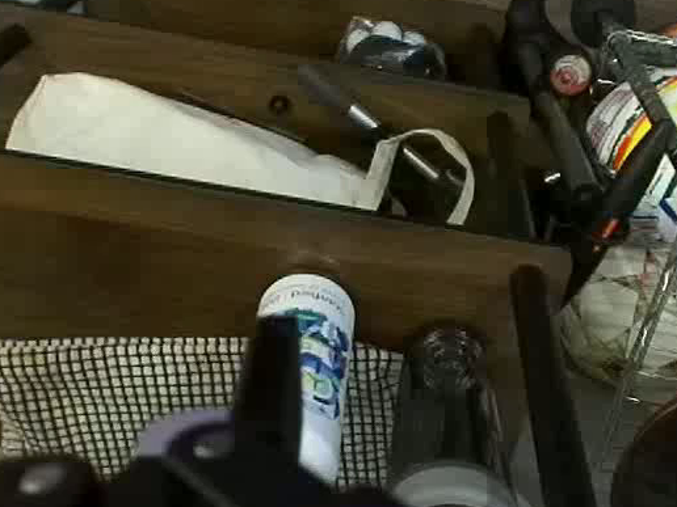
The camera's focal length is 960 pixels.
Judging by eye, the spot at (445,311) is 99.9 centimetres from the camera.
From where the picture was taken, the spot at (268,501) is about 10.1 centimetres away.
The distance from the camera to the spot at (413,96) is 163.3 centimetres.
The estimated depth of the spot at (13,329) from the camera is 113.9 centimetres.
The direct distance between the spot at (121,354) and the spot at (53,227) works out to 16.3 centimetres.
The direct distance between the spot at (8,207) and the spot at (413,96) works out to 77.4 centimetres.
The spot at (8,207) lies at roughly 107.4 centimetres from the camera.
A straight line from the spot at (13,329) to the spot at (445,311) would be 50.9 centimetres long.
